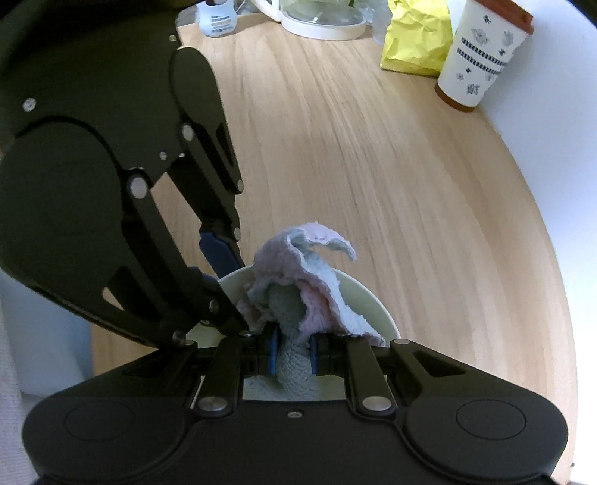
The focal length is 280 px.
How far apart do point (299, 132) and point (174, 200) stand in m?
0.153

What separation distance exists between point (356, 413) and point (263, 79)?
15.05 inches

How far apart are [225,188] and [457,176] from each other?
10.14 inches

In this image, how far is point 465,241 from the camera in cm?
24.3

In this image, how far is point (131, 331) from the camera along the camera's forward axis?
7.1 cm

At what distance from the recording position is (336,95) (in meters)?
0.300

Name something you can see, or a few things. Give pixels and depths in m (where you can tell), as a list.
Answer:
- patterned white cup [481,52]
- small bottle [216,16]
- white-based glass container [320,18]
- yellow bag [414,37]: 0.270 m
- bowl [363,298]

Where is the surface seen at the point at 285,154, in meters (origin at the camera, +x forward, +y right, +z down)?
(0.277, -0.019, -0.111)

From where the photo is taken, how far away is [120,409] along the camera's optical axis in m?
0.045

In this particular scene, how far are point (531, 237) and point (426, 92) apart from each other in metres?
0.238

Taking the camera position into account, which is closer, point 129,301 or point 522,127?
point 129,301

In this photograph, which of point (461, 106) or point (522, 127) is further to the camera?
point (461, 106)

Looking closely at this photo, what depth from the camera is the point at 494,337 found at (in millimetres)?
211

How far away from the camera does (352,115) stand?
29.1 centimetres

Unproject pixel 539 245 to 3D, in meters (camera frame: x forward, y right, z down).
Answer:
(0.238, 0.276, -0.017)

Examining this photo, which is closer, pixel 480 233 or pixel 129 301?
pixel 129 301

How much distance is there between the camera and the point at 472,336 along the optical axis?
0.699ft

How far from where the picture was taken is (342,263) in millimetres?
236
